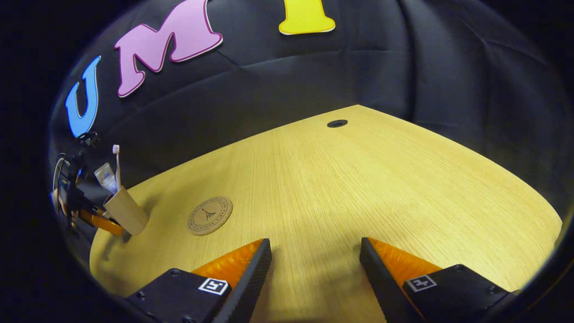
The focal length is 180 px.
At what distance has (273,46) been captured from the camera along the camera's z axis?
0.389 m

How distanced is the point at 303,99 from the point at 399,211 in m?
0.454

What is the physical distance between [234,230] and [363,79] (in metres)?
0.570

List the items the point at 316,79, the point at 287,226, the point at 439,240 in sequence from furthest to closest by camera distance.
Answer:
the point at 316,79 > the point at 287,226 > the point at 439,240

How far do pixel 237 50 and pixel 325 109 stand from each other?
1.110 feet

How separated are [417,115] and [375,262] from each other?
1.873ft

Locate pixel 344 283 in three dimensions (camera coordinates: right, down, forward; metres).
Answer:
(0.042, 0.110, 0.106)

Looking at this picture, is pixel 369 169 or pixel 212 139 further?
pixel 212 139

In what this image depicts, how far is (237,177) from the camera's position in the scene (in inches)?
13.11

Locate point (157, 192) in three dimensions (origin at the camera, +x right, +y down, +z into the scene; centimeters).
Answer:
(-37.5, 9.7, 40.8)

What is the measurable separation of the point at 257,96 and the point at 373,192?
426mm

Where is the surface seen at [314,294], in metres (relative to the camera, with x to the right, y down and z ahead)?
(0.018, 0.121, 0.104)

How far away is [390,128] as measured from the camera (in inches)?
12.54

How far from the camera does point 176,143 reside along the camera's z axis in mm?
510

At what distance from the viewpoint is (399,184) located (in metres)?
0.183

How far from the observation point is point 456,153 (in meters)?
0.182

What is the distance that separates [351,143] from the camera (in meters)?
0.315

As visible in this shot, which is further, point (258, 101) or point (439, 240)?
point (258, 101)

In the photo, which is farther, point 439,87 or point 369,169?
point 439,87

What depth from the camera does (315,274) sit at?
12.2cm

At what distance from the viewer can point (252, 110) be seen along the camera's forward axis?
50.2 centimetres

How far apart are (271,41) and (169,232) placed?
537 mm

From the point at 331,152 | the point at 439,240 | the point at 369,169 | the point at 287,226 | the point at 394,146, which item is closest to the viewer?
the point at 439,240
